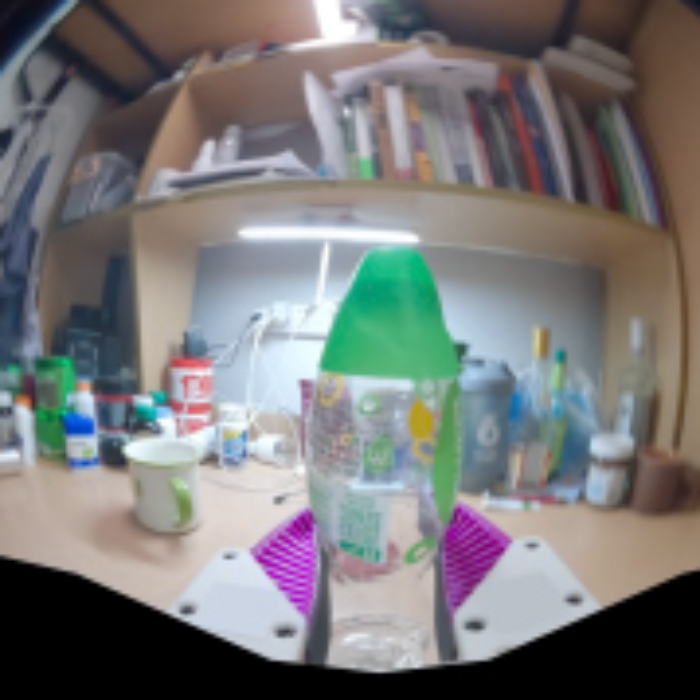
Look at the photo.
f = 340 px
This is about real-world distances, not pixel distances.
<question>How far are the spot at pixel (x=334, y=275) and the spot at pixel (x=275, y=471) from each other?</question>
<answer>About 46.8 cm.</answer>
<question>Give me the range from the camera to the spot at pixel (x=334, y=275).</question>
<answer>About 80.9 cm.</answer>
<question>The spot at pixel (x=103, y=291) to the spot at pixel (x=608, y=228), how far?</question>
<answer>About 124.0 cm.</answer>
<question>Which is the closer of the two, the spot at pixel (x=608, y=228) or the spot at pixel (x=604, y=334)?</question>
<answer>The spot at pixel (x=608, y=228).</answer>
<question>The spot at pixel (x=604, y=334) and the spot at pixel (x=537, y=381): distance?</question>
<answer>About 35.0 cm.</answer>
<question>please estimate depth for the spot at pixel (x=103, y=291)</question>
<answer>About 82.3 cm.</answer>
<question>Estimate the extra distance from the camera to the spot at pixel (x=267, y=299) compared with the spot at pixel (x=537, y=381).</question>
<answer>About 30.3 cm.</answer>
